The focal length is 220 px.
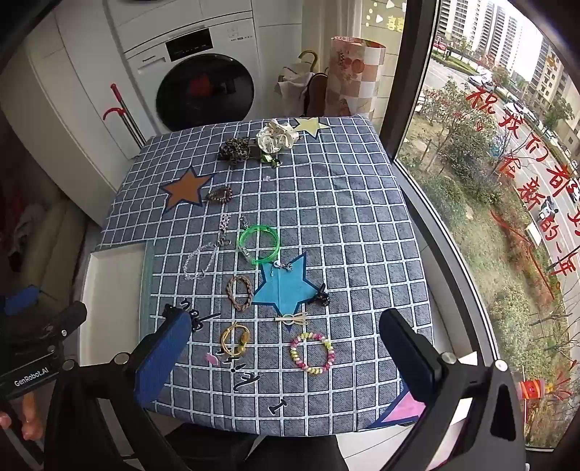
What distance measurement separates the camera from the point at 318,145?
535 mm

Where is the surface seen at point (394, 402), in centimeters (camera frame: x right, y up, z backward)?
(18.6, -26.0, -27.3)

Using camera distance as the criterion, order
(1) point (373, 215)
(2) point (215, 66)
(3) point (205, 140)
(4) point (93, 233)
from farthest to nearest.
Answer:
(4) point (93, 233) > (2) point (215, 66) > (3) point (205, 140) > (1) point (373, 215)

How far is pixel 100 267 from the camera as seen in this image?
0.416 metres

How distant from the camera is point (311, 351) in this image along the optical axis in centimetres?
32.8

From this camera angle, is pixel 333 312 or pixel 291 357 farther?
pixel 333 312

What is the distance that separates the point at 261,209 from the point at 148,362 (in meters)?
0.407

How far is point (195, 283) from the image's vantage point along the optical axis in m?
0.391

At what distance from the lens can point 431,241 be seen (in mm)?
817

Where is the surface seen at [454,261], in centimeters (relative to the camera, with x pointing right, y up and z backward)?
(73.0, -5.8, -74.8)

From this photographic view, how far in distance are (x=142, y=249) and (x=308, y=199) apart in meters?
0.378

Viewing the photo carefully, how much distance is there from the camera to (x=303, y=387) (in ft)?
0.994

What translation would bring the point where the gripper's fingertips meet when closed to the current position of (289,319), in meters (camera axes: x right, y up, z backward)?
(0.008, -0.081, -0.223)

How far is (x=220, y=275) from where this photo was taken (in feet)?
1.296

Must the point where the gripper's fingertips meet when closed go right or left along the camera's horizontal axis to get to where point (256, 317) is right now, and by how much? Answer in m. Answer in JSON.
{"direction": "left", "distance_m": 0.046}

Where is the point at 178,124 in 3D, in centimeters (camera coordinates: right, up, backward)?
(-54.9, 64.1, -94.4)

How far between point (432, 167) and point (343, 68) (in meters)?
0.692

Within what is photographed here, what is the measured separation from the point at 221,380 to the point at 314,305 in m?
0.203

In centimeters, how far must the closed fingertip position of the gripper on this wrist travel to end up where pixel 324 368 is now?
24.7

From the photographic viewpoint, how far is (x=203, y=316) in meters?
0.363

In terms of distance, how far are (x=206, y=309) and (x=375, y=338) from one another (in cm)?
29.5

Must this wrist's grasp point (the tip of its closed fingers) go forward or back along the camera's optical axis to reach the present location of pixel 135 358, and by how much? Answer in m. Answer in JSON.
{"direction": "back", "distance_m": 0.067}

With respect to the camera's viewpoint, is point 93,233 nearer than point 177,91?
No

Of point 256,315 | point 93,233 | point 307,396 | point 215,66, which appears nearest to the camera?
point 307,396

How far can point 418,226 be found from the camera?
879 millimetres

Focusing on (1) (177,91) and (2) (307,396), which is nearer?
(2) (307,396)

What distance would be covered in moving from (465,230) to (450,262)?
17.7cm
